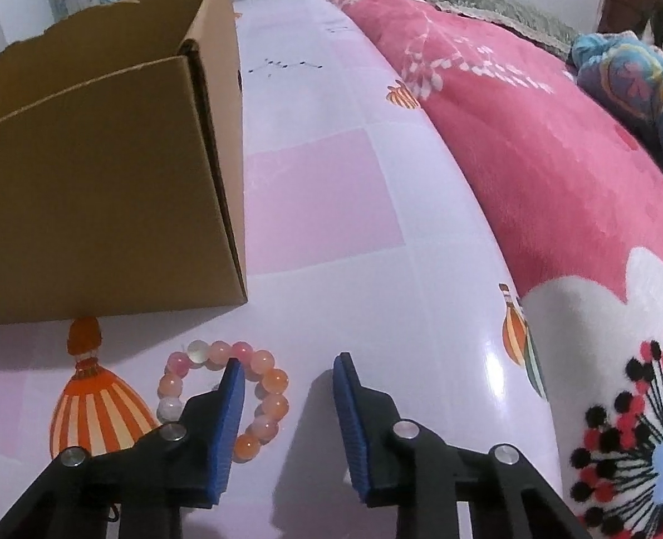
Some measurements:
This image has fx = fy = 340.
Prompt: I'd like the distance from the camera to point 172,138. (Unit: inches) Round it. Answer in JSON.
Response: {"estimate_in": 3}

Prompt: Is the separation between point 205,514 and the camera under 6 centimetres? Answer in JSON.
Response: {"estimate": false}

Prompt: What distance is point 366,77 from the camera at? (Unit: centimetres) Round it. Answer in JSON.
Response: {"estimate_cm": 26}

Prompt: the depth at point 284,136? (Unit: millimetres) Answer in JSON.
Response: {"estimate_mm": 217}

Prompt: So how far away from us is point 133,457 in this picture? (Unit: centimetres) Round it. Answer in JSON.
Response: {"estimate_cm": 6}

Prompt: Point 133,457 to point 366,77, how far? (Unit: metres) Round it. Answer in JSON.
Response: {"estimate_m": 0.30}

